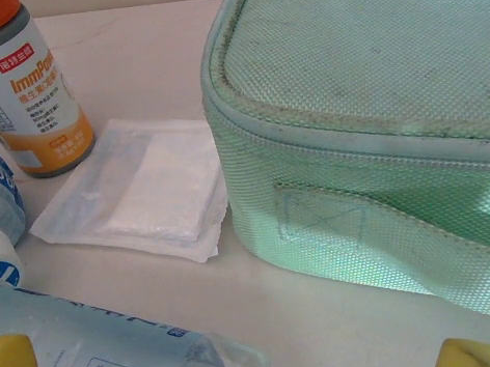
Query: How far must I push the gripper forward so the fingertips line up with the white sachet near column 144, row 187?
Result: Along where the gripper points, the separation between its tips and the white sachet near column 144, row 187 is 14.0 centimetres.
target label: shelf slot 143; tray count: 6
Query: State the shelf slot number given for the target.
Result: The target shelf slot is 143.
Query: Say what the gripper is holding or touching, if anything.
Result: Nothing that can be seen
Query: What left-right shift would put the TCP in line with the white sachet near column 144, row 187?
Result: Centering the tool tip on the white sachet near column 144, row 187 calls for a sideways translation of 5.1 centimetres left.
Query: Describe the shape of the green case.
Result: It is boxy with rounded corners.
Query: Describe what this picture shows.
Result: A mint green zippered fabric case sits on a pale surface beside a flat white packet, an orange and white bottle and some clear plastic items, with yellow gripper tips at the bottom corners.
